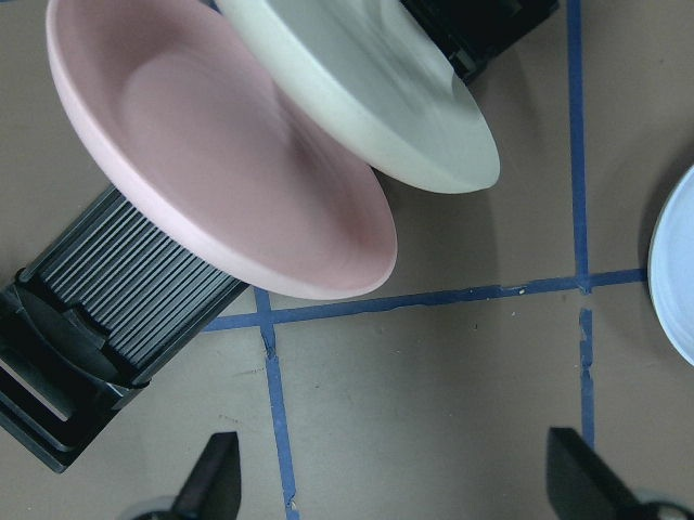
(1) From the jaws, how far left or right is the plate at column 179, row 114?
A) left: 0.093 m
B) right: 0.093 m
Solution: A
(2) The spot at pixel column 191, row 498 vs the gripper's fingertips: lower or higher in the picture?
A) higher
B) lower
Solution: B
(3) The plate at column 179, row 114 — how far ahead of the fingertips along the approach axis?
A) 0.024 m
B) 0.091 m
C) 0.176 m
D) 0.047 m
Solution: B
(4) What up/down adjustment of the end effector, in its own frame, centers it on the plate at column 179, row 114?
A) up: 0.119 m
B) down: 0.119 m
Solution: A
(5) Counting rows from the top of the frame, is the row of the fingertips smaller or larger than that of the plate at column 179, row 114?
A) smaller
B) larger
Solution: B
